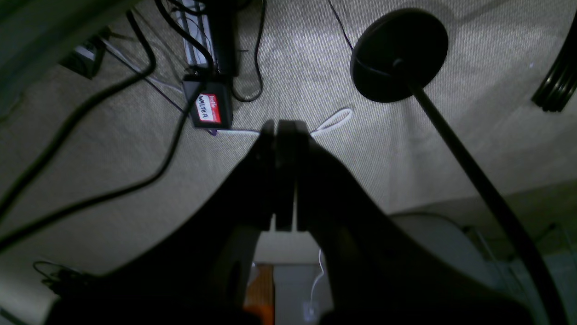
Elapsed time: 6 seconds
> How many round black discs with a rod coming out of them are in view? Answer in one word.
One
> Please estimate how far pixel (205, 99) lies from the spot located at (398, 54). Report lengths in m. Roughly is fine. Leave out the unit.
0.45
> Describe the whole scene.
A dark gripper points in from the bottom edge over a greyish, fabric-like surface. Black cables and small dark electronic parts lie on the left, and a round black disc with a long thin rod is on the right. A thin white cord runs behind the gripper's tip.
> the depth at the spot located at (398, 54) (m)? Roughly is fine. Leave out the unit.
0.58
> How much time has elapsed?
6 seconds
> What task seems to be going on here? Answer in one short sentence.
The gripper seems to be hovering over a surface with cables and small electronics, but the exact task isn't clear.
